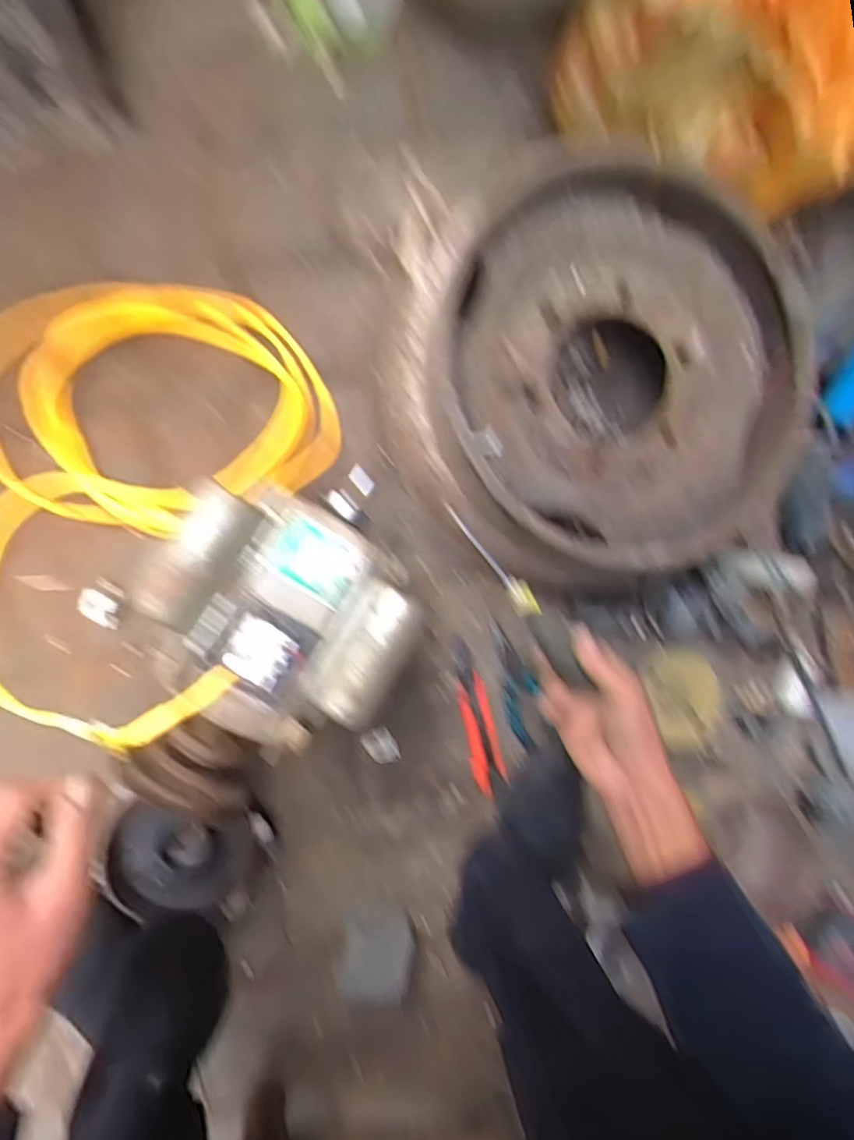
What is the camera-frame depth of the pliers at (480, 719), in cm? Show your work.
Edges: (461, 640), (494, 797)
Real size parallel to the image plane ≈ 18.6 cm
Size in pixels = sqrt((494 - 461)^2 + (797 - 640)^2) = 160 px
Focal length ≈ 540 px
Depth = focal length * real size / size in pixels = 540 * 18.6 / 160 = 62.8 cm
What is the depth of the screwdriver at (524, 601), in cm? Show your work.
Edges: (451, 507), (573, 688)
Real size parallel to the image plane ≈ 19.3 cm
Size in pixels = sqrt((573 - 451)^2 + (688 - 507)^2) = 218 px
Depth = focal length * real size / size in pixels = 540 * 19.3 / 218 = 47.8 cm
